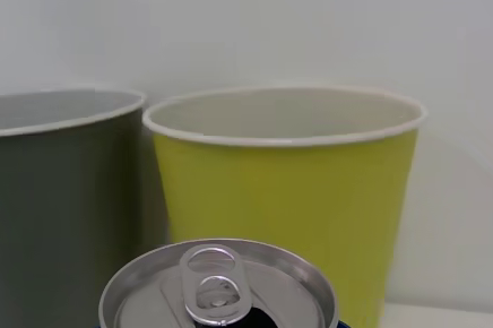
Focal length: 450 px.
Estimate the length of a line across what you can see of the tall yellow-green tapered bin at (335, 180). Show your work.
Physical span ~ 17.0 cm
Edge pixels: (159, 166), (398, 221)
Apparent span = sqrt((398 - 159)**2 + (221 - 166)**2) = 245 px
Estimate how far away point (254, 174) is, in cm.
25.4
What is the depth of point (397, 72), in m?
0.389
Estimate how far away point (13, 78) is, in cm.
47.8
